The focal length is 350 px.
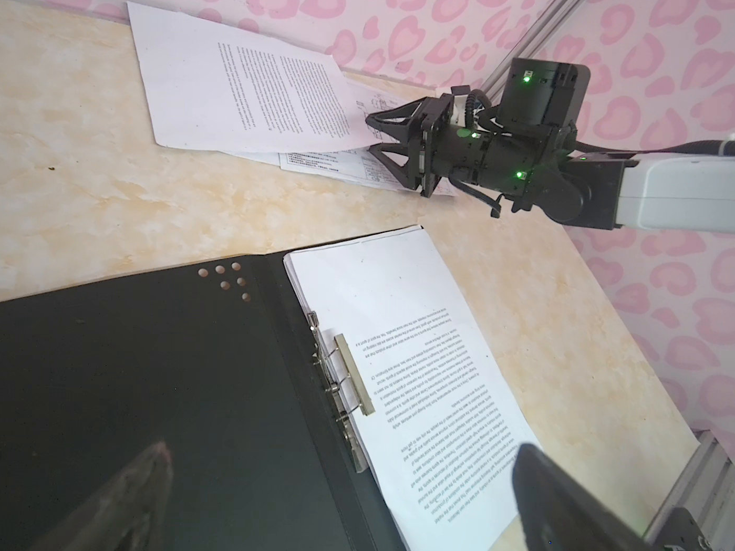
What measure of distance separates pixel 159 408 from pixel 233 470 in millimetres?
67

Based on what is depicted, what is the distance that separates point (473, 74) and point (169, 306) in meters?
0.763

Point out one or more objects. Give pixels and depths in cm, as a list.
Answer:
- folder (93,384): 22.8 cm

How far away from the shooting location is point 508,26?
69.4cm

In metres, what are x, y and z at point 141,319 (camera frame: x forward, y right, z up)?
(0.259, -0.175, -0.031)

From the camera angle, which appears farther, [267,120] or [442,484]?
[267,120]

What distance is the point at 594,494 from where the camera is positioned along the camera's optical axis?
438 mm

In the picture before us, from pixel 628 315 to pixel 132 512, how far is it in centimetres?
82.9

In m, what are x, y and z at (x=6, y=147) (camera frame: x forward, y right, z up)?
(0.261, -0.296, 0.098)

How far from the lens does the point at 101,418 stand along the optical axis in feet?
0.732

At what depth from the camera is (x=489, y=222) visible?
0.590 meters

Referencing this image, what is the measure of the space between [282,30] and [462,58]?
38.3cm

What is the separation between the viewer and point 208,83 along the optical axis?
1.327ft

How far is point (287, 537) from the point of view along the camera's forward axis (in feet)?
0.827

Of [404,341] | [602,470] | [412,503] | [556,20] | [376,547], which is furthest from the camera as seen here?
[556,20]

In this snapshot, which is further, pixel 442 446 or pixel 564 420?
pixel 564 420

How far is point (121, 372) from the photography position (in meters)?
0.239

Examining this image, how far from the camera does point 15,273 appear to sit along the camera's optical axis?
0.232 metres
